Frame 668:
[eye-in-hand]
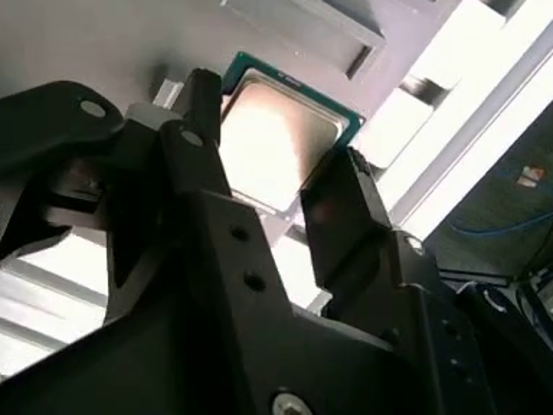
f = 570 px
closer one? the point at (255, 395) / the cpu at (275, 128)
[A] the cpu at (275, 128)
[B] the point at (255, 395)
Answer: B
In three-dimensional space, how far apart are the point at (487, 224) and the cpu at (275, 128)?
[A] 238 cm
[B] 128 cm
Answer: B
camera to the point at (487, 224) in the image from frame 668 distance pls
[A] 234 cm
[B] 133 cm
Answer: B
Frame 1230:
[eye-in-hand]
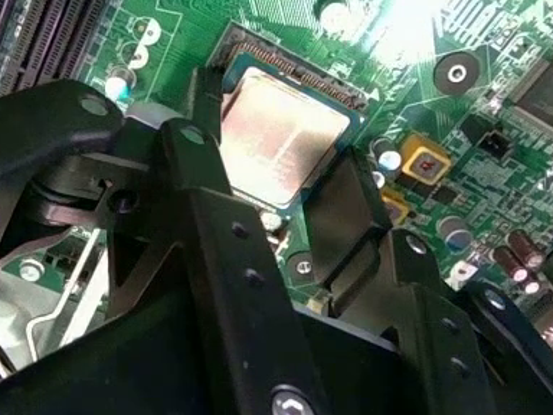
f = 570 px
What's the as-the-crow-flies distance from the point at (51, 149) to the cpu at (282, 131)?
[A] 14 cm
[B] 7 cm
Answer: B
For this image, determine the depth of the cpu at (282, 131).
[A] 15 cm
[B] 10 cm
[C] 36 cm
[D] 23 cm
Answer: A
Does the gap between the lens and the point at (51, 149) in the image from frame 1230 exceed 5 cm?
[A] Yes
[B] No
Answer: A
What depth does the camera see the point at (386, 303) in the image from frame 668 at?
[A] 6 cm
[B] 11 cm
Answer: B
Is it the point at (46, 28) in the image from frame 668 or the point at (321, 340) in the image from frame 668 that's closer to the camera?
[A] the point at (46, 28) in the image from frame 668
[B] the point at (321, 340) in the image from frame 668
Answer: B
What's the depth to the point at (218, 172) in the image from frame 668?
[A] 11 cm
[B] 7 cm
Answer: A
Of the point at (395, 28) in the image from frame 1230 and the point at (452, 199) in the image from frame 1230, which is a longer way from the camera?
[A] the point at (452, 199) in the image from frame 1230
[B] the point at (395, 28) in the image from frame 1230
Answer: A
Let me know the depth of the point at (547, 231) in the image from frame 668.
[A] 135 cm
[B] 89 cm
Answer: A
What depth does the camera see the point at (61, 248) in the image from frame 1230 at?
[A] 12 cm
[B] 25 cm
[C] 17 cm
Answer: C
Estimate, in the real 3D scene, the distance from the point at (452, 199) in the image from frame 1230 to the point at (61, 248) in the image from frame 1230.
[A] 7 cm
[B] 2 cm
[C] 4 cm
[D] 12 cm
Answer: D
